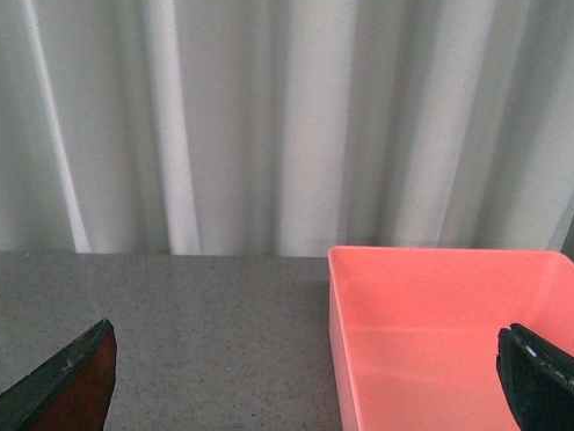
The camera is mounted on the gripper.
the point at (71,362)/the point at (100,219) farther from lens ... The point at (100,219)
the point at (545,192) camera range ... 60.7 cm
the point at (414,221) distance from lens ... 63.8 cm
